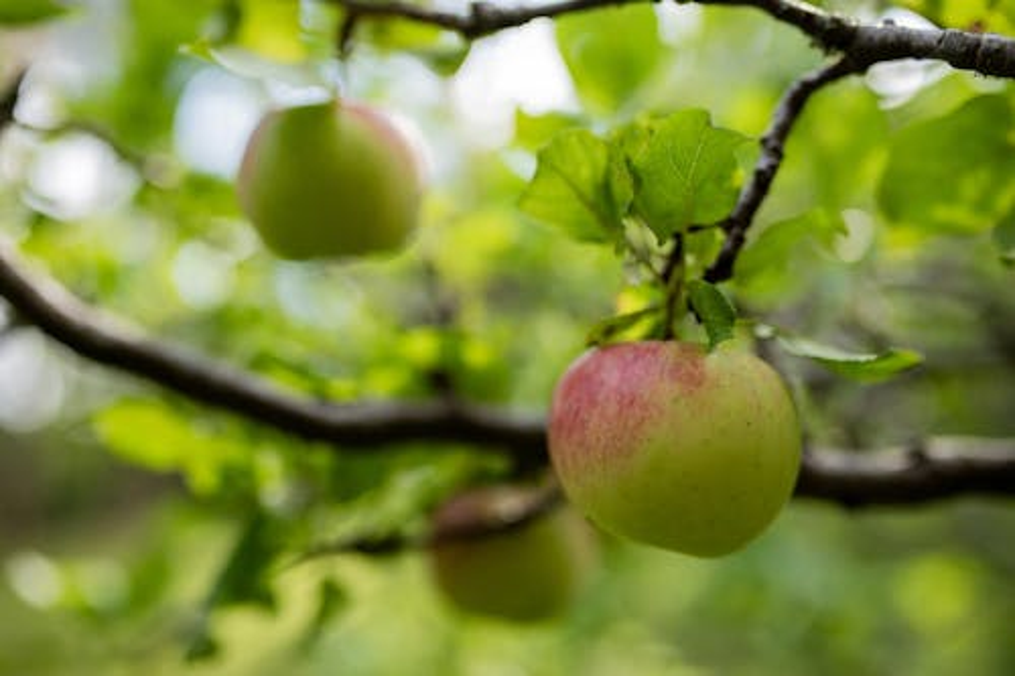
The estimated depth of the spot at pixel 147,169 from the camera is 77.2 centimeters.
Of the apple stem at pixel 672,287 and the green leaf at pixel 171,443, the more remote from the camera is the green leaf.
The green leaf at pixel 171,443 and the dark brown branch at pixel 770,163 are 36.5 centimeters apart.
